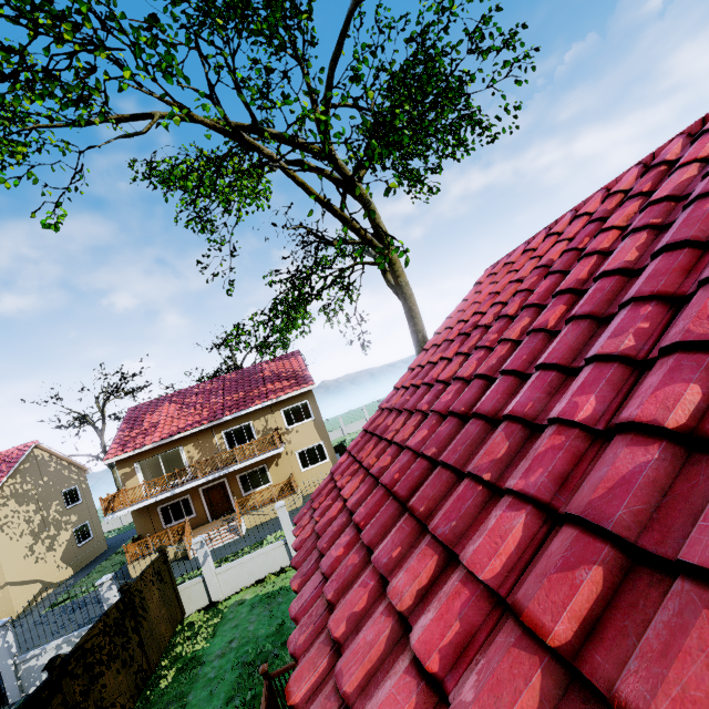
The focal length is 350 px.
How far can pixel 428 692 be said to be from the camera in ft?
5.46

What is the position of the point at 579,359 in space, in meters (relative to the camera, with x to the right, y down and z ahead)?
(1.59, 0.04, 2.51)

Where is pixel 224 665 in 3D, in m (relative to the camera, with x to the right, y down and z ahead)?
(-3.39, 8.09, 9.23)

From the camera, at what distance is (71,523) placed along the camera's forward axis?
26969 mm

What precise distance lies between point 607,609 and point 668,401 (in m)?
0.91

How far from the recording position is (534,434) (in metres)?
2.40

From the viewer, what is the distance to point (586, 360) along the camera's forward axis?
2.32 meters

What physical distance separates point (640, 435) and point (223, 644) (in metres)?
12.7

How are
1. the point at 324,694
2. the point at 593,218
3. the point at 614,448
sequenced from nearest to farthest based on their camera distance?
the point at 614,448 < the point at 324,694 < the point at 593,218

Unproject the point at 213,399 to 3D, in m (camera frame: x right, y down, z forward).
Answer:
(-10.00, 3.18, 25.11)

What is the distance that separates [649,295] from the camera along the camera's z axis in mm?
2205

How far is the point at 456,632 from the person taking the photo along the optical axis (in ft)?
5.67

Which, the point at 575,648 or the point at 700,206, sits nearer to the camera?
the point at 575,648

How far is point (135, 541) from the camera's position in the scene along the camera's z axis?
2120 cm

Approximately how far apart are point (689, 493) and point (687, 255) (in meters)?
1.69

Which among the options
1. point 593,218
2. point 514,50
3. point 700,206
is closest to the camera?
point 700,206

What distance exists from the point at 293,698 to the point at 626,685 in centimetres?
238

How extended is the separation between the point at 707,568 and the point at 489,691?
89 cm

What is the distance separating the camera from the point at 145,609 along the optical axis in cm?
1072

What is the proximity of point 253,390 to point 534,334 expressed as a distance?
23.6 metres

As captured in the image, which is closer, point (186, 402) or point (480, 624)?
point (480, 624)

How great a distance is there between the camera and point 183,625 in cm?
1201

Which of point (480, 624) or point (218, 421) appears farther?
point (218, 421)
